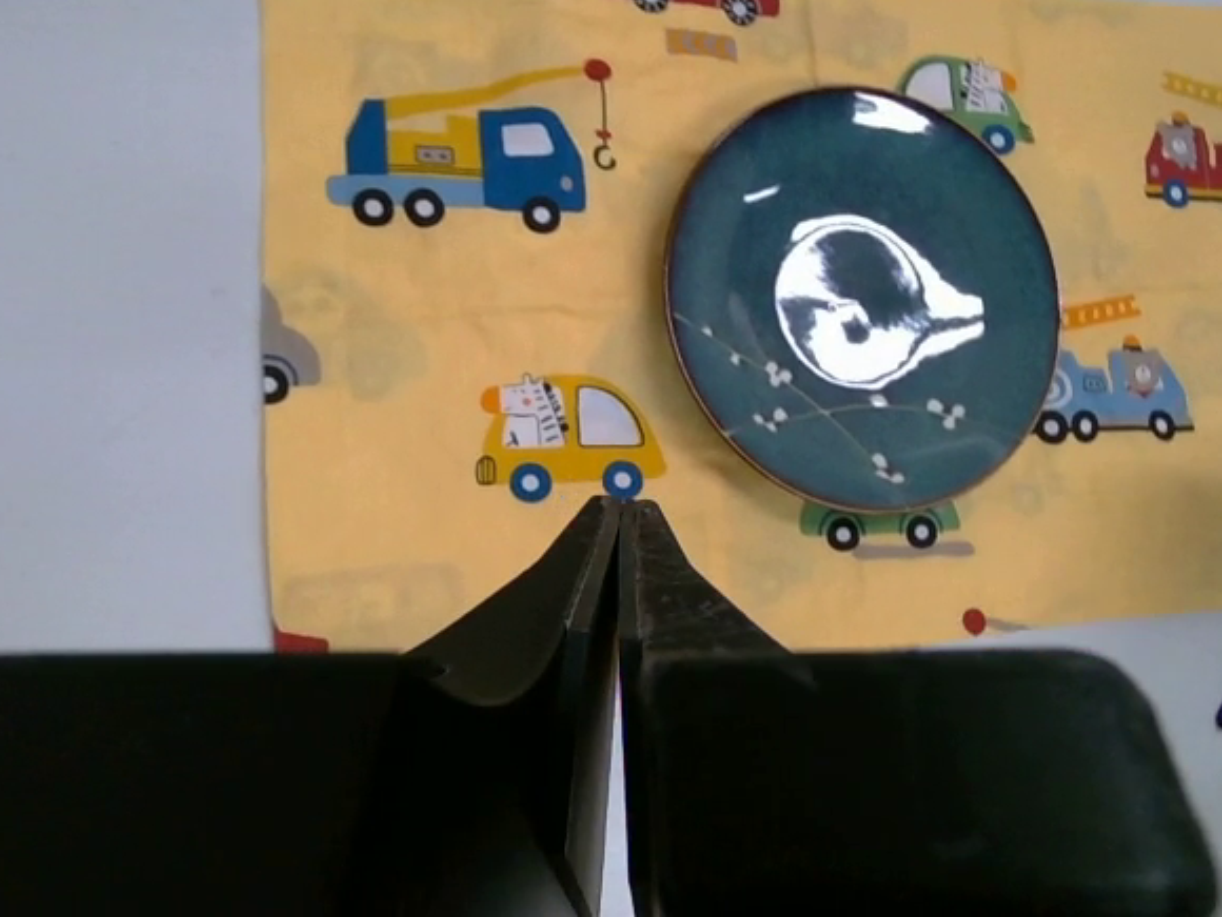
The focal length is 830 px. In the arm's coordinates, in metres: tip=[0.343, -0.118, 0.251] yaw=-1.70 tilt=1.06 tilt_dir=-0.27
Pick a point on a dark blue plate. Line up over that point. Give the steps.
Dark blue plate: at (862, 285)
Going straight down, the gripper lands at: (517, 535)
Error right in the picture: about 0.172 m
Error up in the picture: about 0.125 m
Picture right, in the arm's axes = (cos(yaw), sin(yaw)) = (cos(-1.70), sin(-1.70)) = (-0.129, -0.992)
Picture up, in the arm's axes = (-sin(yaw), cos(yaw)) = (0.992, -0.129)
Move = error right * picture right + error up * picture up = 0.172 * (-0.129, -0.992) + 0.125 * (0.992, -0.129) = (0.102, -0.187) m
Target = tip + move = (0.343, -0.118) + (0.102, -0.187) = (0.445, -0.305) m
Length of the move = sqrt(0.102^2 + (-0.187)^2) = 0.213 m
Lined up to begin with (within 0.02 m)? 0.213 >= 0.02, so no
